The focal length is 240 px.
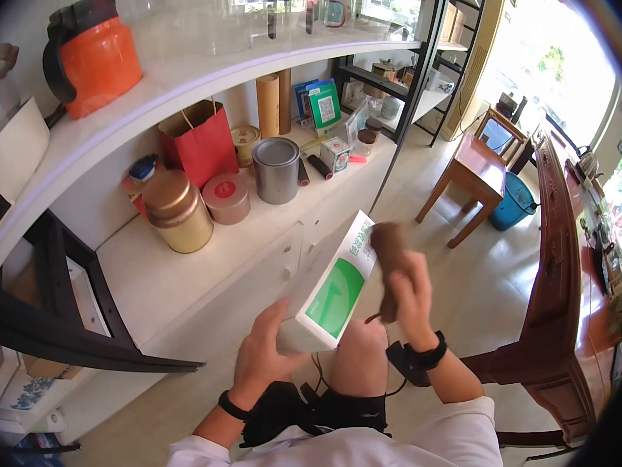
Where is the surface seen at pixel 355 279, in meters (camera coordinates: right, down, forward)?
(0.067, 0.068, 0.348)

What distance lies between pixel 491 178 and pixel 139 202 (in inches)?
68.42

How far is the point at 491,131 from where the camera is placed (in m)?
1.18

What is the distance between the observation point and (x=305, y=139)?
67.6cm

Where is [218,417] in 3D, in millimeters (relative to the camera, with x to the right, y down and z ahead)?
(-148, 315, 294)

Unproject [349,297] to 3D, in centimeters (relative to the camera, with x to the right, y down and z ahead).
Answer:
(5.6, 9.1, 33.0)

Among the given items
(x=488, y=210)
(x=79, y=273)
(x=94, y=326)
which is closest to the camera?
(x=94, y=326)

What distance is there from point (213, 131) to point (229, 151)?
9.2cm

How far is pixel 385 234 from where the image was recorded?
0.30m

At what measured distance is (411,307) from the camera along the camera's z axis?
0.29 m

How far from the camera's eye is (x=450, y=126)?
4.768ft

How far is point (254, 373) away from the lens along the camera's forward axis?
12.55 inches

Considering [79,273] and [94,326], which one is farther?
[79,273]

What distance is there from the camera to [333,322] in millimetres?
298

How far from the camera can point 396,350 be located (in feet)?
1.11

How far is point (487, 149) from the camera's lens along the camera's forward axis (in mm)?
1014

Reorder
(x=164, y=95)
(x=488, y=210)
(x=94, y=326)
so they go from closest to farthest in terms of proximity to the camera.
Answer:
(x=164, y=95) → (x=94, y=326) → (x=488, y=210)

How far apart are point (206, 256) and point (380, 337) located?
39.9 cm

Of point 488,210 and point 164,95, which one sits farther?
point 488,210

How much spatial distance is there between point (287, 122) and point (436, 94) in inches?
45.38

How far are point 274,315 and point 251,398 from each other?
0.540 ft

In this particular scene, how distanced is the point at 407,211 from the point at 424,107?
0.74 meters

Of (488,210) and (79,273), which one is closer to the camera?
(79,273)
